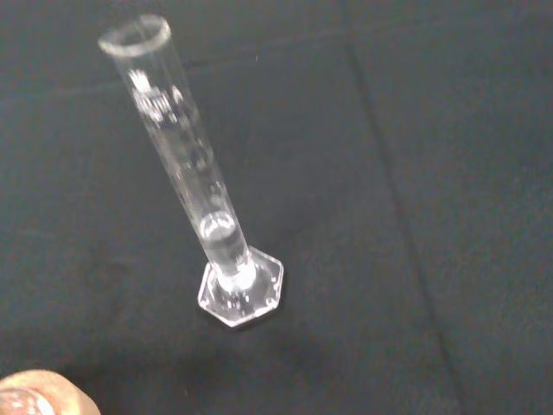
<question>What distance separates point (47, 76) from the camera (centimetres)? Return JSON.</question>
<answer>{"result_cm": 60.4}</answer>
<question>What distance separates the cylinder at (194, 186) from the camera (centimetres)? Return JSON.</question>
<answer>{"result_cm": 28.0}</answer>
<question>What distance separates point (400, 165) from the camera (centimetres)? Return JSON.</question>
<answer>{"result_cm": 42.0}</answer>
<question>What distance separates point (441, 113) from the camera (centimetres)? Return JSON.</question>
<answer>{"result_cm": 45.4}</answer>
